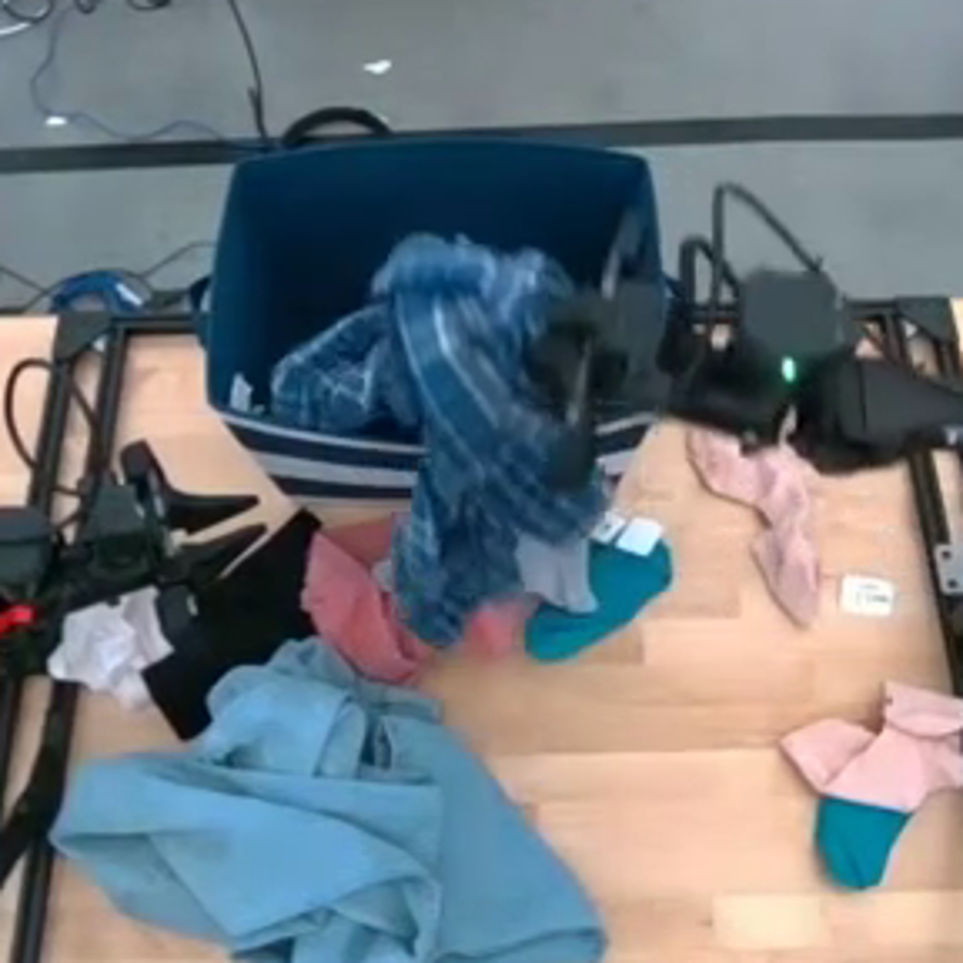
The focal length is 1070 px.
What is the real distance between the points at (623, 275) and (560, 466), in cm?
14.4
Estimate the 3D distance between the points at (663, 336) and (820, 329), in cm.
8.9
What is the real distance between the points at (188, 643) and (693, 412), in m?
0.445
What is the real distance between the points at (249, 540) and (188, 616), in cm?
9.0
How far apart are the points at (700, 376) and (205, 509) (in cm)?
45.3
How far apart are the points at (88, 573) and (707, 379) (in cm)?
51.5
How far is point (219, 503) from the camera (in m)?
0.907
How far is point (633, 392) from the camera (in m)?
0.625
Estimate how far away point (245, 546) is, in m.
0.900
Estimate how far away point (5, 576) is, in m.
0.785
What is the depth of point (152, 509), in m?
0.897
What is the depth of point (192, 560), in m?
0.864
